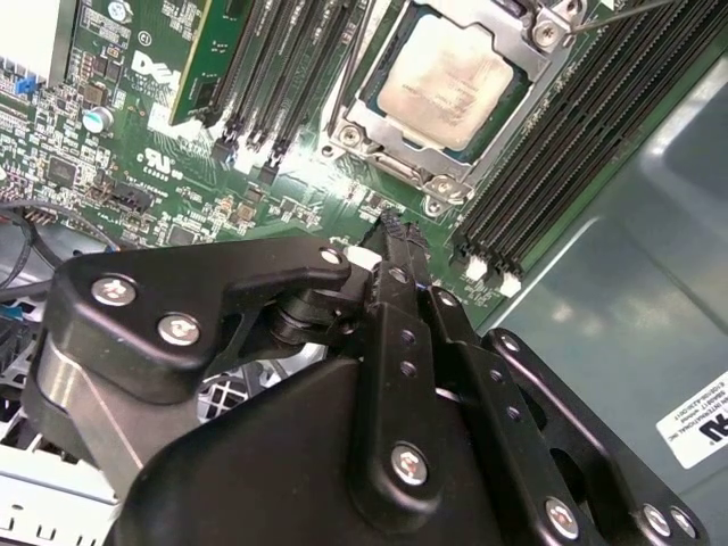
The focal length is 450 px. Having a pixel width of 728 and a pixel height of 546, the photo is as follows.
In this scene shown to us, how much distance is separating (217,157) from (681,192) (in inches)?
7.13

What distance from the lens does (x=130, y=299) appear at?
69 mm

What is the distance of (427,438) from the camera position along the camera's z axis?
0.224 feet

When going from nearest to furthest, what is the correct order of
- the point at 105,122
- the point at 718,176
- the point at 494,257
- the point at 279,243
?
the point at 279,243, the point at 718,176, the point at 105,122, the point at 494,257

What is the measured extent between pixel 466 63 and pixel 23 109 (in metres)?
0.183

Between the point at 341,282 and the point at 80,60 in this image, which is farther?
the point at 80,60

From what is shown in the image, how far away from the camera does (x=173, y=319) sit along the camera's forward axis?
7.1 centimetres

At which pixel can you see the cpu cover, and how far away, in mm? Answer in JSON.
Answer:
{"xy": [394, 160], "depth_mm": 194}

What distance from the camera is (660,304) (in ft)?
0.520

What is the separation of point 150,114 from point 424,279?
5.40 inches

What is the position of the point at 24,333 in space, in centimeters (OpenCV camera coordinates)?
(-14.8, 2.8, 19.6)

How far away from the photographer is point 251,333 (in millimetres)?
104

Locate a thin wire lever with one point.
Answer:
(611, 18)

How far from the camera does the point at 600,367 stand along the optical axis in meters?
0.171

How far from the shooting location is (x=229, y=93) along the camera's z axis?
18.0 cm

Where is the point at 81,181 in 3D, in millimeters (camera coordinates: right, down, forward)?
(-129, -41, 205)

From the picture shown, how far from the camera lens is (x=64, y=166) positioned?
0.660ft

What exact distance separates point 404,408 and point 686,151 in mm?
176

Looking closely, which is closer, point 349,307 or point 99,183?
point 349,307
